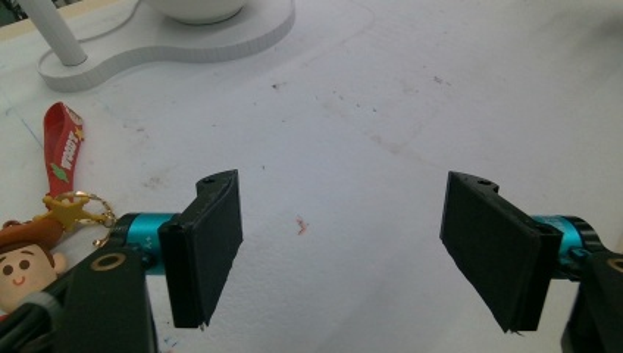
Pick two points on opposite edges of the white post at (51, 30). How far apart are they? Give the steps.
Real size ≈ 1.9 cm
Opposite edges: (44, 36), (63, 22)
Apparent size = √((63 − 44)² + (36 − 22)²) = 24 px
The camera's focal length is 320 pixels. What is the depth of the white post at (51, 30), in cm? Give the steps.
Distance = focal length × real size ÷ apparent size = 320 × 1.9 ÷ 24 = 25.3 cm
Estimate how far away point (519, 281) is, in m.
0.071
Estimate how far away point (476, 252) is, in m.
0.086
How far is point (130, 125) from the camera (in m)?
0.248
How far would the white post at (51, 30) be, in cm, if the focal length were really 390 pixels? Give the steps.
Distance = focal length × real size ÷ apparent size = 390 × 1.9 ÷ 24 = 30.9 cm
